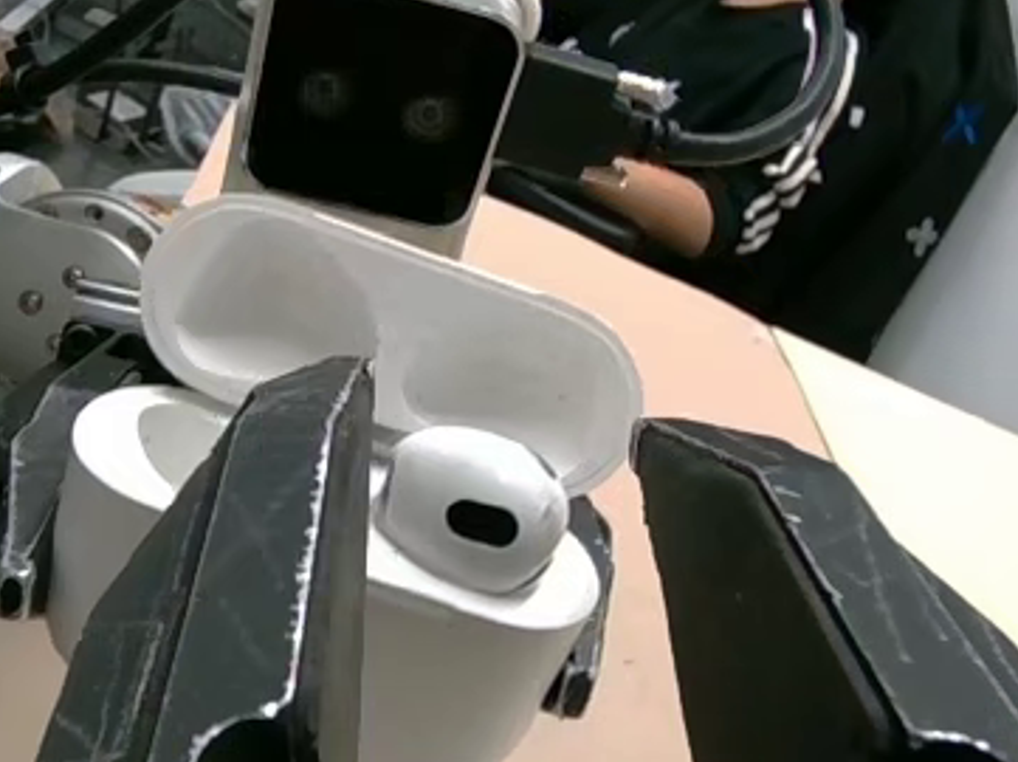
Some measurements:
Which of the image's two halves, right or left, should you print if you want the white case at pixel <263, 286> in the print?
Answer:
left
If something struck the white case at pixel <263, 286> on its left as seen in the photo, would the white case at pixel <263, 286> move toward the edge or the middle of the frame?
Answer:
the middle
